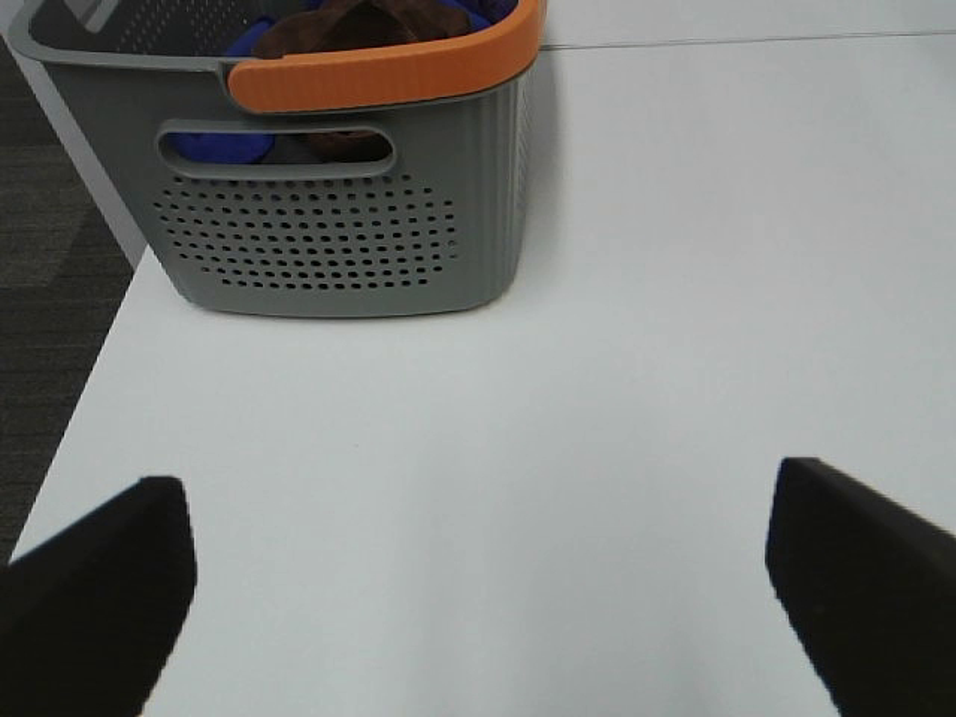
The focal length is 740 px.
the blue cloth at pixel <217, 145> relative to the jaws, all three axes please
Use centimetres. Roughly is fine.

It's 16 centimeters to the left, 1 centimeter up and 39 centimeters forward.

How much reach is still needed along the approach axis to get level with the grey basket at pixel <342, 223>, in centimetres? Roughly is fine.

Approximately 31 centimeters.

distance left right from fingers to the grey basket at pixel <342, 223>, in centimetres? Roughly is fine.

Close to 7 centimeters to the left.

